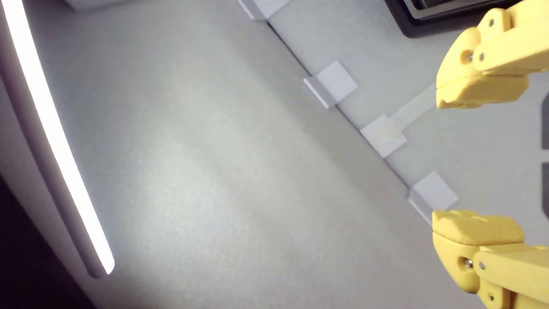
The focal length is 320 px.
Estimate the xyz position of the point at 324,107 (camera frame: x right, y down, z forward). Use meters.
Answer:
(0.117, -0.108, 0.618)

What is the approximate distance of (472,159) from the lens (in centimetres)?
62.0

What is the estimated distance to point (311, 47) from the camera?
0.638 m

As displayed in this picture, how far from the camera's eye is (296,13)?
642mm

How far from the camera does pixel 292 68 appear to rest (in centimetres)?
62.6

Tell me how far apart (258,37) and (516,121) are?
535 mm

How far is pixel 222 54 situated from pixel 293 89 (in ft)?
0.476

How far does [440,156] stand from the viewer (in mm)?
621

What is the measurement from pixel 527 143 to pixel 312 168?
0.447 meters

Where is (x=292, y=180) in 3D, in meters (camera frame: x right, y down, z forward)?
(0.045, 0.028, 0.515)

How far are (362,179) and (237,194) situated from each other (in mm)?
251

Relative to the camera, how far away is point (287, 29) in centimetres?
63.9

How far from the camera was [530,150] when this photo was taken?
2.041ft

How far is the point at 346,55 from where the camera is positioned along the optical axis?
0.635m

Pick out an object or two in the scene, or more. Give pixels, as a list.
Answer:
- toaster [429,21]
